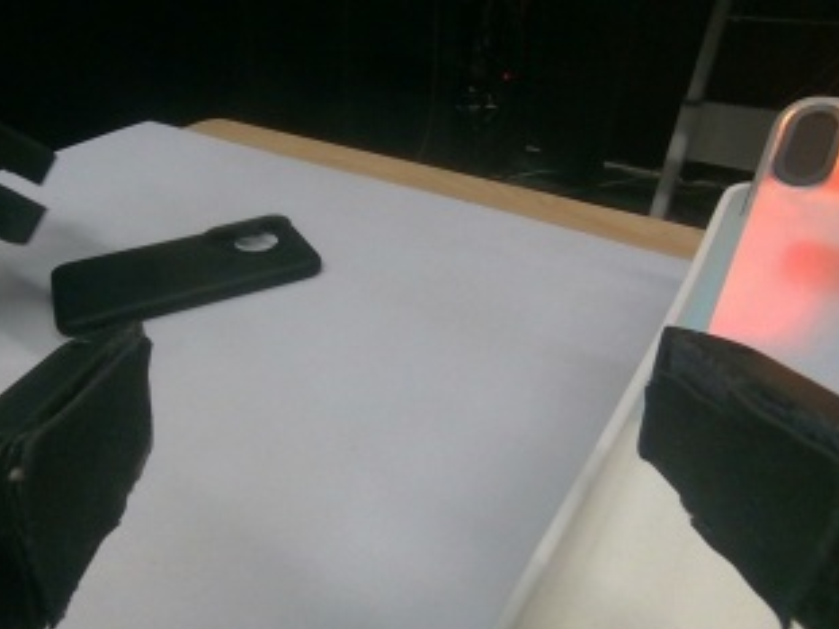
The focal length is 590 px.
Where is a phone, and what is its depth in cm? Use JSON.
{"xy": [117, 290], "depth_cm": 35.8}
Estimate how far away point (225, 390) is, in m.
0.296
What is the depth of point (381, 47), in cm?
148.1
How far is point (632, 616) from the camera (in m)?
0.193
